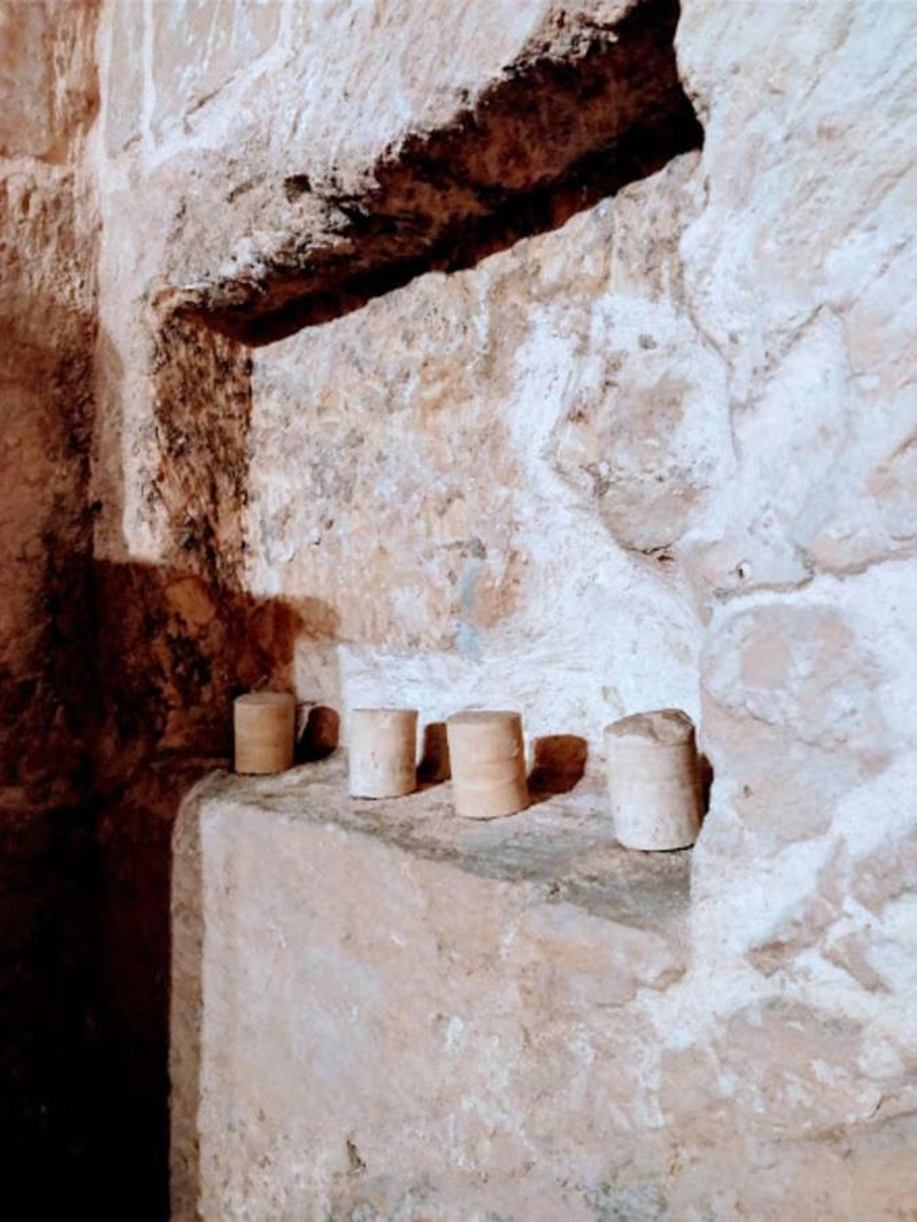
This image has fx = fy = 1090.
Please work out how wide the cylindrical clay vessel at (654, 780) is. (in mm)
63
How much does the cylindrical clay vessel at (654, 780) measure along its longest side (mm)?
95
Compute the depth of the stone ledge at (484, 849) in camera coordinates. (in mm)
816
